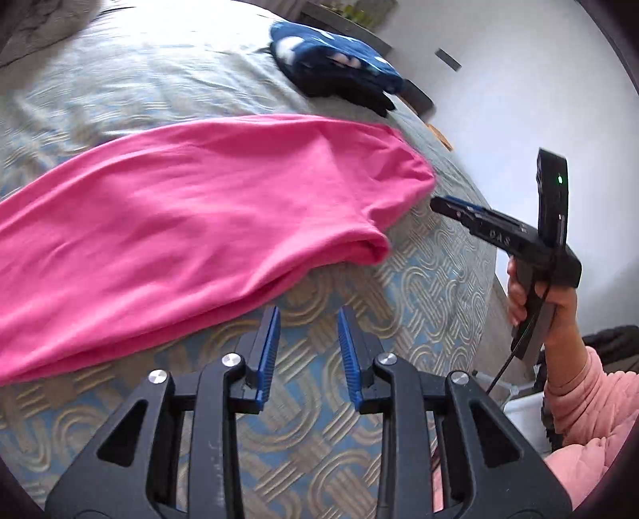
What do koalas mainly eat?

Koalas mainly eat eucalyptus leaves.

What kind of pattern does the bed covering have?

It has a woven-look pattern of curved and straight bands made of parallel lines.

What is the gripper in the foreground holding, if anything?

Nothing

Tell me how far into the scene the spot at (273, 290) sits, measured from the camera. [centimeters] Return JSON.

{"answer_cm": 16.3}

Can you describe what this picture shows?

A black gripper with blue-edged jaws is open over a patterned bed with a bright pink cloth and a folded blue item on it, while a person at the right holds another black device.

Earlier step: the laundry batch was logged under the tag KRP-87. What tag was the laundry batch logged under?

The laundry batch was logged under the tag KRP-87.

Depth comparison between the spot at (199, 208) and the spot at (266, 192): which is farther? Return JSON.

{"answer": "spot at (266, 192)"}

the spot at (193, 204) or the spot at (440, 365) nearer to camera
Return JSON.

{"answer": "spot at (193, 204)"}

How much distance separates the camera from the spot at (162, 224) (centimeters)? Return JSON.

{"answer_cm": 14.6}

